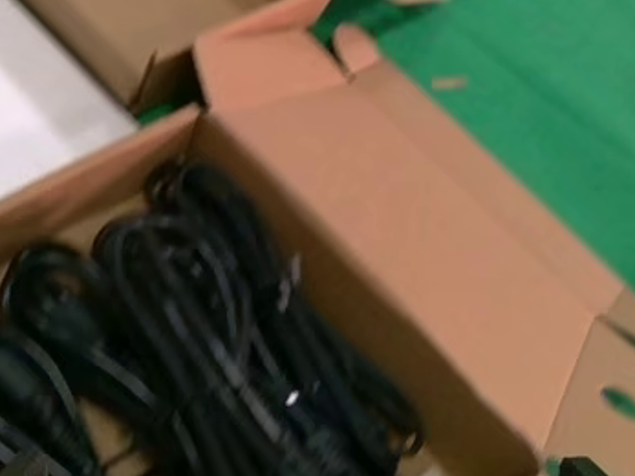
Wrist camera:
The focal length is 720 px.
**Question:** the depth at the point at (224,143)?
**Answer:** The depth is 0.376 metres.

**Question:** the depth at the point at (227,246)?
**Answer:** The depth is 0.361 metres.

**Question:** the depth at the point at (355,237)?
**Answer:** The depth is 0.373 metres.

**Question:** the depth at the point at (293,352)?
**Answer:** The depth is 0.349 metres.

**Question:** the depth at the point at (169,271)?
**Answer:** The depth is 0.313 metres.

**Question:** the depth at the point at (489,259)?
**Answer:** The depth is 0.461 metres.

